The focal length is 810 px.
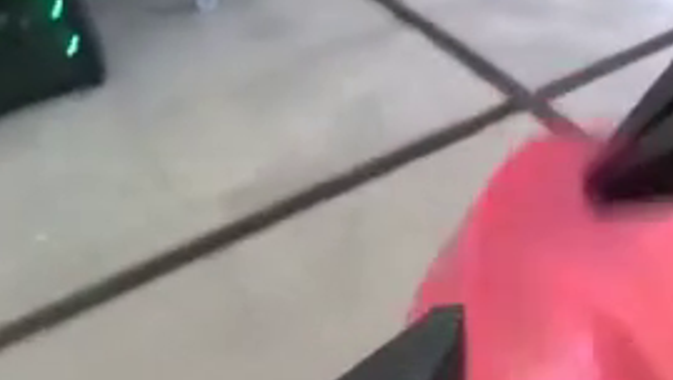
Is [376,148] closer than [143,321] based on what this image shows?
No

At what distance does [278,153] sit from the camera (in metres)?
2.23

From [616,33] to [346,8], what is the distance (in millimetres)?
933

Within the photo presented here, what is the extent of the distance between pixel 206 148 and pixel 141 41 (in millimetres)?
735

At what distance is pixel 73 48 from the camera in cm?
261.1

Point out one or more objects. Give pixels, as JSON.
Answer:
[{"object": "bowl", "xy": [604, 378]}]

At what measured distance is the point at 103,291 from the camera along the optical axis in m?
1.93

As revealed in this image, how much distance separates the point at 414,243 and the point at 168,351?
555 mm

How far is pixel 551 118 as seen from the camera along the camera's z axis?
2.15 meters

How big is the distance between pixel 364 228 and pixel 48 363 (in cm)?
69.8

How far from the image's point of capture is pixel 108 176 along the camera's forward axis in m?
2.29

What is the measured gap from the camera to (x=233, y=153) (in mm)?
2265

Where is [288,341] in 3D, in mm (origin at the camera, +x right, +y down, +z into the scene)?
(-87, 306, 1694)

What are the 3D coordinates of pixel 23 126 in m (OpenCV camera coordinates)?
(-0.865, -0.180, 2.562)

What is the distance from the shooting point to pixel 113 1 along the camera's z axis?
3146mm

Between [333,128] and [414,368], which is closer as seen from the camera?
[414,368]

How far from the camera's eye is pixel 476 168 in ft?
6.66

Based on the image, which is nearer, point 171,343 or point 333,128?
point 171,343
